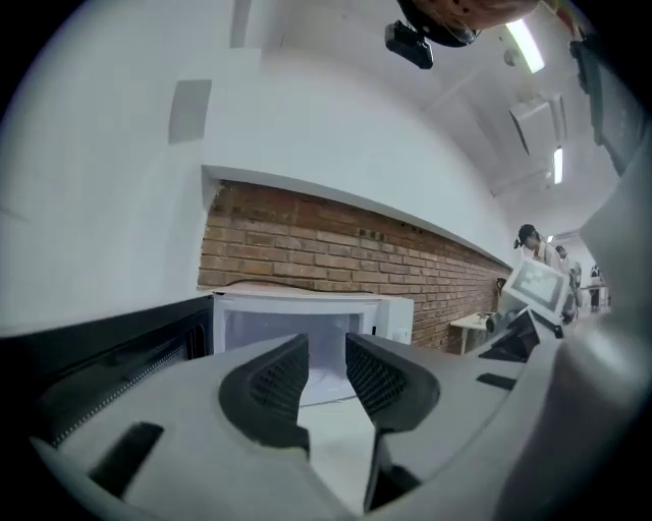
(1) Please tell me whether the spot at pixel column 265, row 351 or the spot at pixel column 396, row 175 is farther from the camera.
Solution: The spot at pixel column 396, row 175
(2) Give me the range from the camera to the spot at pixel column 236, row 155.
Solution: Approximately 0.448m
(3) Tell me how far it is between the spot at pixel column 458, row 295 and the spot at pixel column 389, row 383.
Solution: Approximately 1.596m
(4) How far does the camera sit from the spot at pixel column 458, row 295?
Solution: Approximately 1.127m
(5) Would the spot at pixel column 304, row 327 be more than 0.3m from the camera in this shot? Write 1 for yes and 0 for no.
Solution: 1
(6) Estimate the depth separation of the spot at pixel column 192, row 185 relative to the spot at pixel column 389, row 383.
Solution: Approximately 0.329m
